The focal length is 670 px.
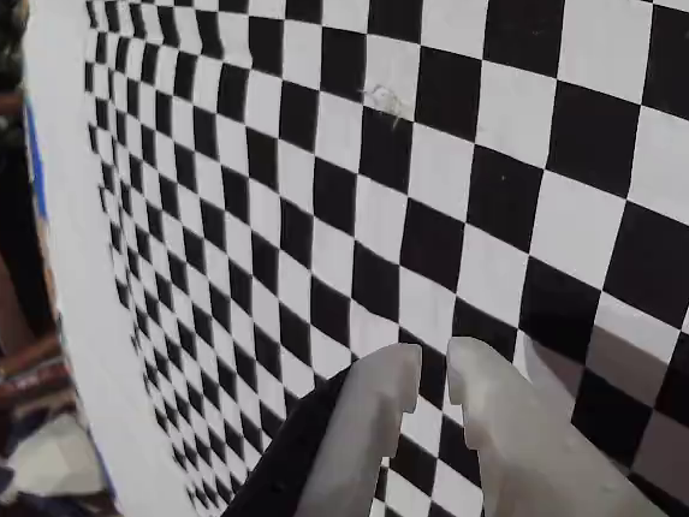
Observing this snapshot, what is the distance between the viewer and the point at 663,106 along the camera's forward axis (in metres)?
0.108

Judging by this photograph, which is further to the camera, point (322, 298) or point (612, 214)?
point (322, 298)

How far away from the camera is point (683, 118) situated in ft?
0.346

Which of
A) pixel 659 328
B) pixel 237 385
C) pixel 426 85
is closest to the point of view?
pixel 659 328

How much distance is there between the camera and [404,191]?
17.2 cm

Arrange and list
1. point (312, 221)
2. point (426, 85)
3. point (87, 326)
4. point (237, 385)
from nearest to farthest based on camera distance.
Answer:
point (426, 85) < point (312, 221) < point (237, 385) < point (87, 326)

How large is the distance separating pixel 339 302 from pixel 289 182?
0.042 meters

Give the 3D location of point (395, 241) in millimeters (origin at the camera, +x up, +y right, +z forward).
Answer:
(5, 14, 180)

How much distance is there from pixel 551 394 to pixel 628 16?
3.56 inches

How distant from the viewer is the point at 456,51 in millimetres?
145

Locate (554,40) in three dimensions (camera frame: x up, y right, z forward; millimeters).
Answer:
(45, 43, 123)

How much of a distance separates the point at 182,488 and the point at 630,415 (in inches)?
15.08

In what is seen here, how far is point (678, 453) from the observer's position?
0.124 metres

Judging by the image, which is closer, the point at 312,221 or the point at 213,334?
the point at 312,221

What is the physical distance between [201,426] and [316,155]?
0.218 meters

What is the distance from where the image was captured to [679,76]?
10.4 cm

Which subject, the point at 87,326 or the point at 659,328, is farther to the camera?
the point at 87,326

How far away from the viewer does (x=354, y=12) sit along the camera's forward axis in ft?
0.551

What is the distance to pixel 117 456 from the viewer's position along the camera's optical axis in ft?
2.006

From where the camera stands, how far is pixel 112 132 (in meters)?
0.349

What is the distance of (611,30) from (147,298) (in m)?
0.308

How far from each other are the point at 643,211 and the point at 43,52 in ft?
1.541

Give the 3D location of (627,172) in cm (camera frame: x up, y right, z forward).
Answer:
(1.7, 5.5, 11.9)
